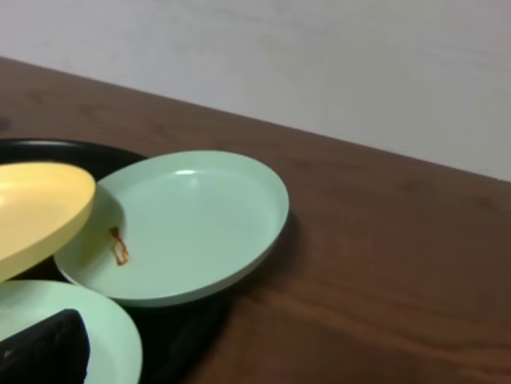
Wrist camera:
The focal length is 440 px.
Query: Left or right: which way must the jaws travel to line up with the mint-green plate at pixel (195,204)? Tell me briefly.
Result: To line up with the mint-green plate at pixel (195,204), the gripper must shift left.
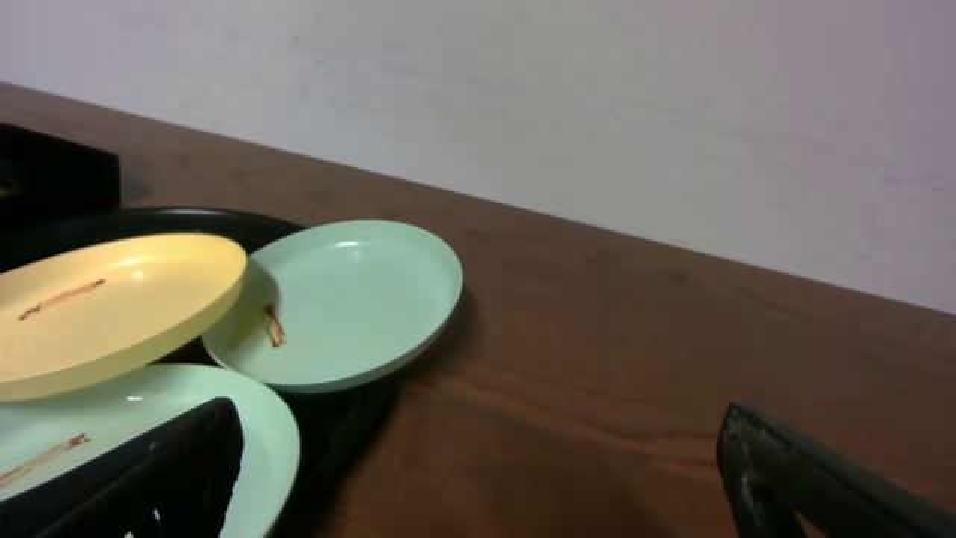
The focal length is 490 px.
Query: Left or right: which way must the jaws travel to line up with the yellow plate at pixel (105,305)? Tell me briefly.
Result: To line up with the yellow plate at pixel (105,305), the gripper must shift left.
